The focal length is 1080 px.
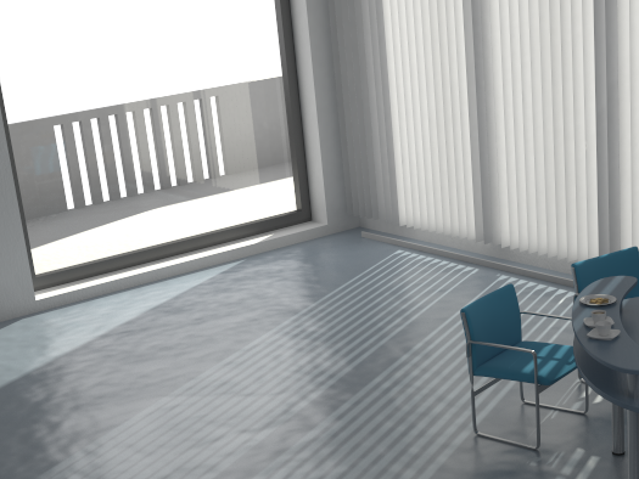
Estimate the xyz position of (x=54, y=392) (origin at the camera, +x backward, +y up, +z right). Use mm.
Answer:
(-7047, -1016, -1768)

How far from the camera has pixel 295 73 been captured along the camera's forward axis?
10.3 m

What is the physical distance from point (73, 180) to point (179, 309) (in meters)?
1.63

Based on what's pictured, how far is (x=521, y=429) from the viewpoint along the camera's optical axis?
5.84 m

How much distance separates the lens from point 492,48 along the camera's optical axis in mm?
8434

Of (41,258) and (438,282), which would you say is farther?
(41,258)

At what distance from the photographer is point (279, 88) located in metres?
10.3

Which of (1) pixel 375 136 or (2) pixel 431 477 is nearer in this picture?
(2) pixel 431 477

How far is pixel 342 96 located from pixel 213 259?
1976 millimetres

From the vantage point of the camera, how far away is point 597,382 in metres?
4.45

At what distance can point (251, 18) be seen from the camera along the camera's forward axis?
10067 mm

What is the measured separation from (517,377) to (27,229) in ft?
16.6

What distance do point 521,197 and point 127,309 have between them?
3.27 metres

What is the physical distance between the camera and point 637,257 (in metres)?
6.49

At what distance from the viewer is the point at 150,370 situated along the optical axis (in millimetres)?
7289

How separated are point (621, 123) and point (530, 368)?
8.69 ft

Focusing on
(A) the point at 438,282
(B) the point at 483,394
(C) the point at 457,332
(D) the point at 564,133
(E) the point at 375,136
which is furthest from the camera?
(E) the point at 375,136

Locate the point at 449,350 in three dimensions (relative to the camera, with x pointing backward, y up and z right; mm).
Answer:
(-7115, -732, 850)

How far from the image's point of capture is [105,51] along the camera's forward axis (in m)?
9.30

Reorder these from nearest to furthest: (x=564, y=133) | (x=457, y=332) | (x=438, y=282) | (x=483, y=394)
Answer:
(x=483, y=394) → (x=457, y=332) → (x=564, y=133) → (x=438, y=282)

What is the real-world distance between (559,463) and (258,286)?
4054mm

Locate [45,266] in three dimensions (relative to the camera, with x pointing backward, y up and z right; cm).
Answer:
(-926, -24, -238)

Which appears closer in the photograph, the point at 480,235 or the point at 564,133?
the point at 564,133
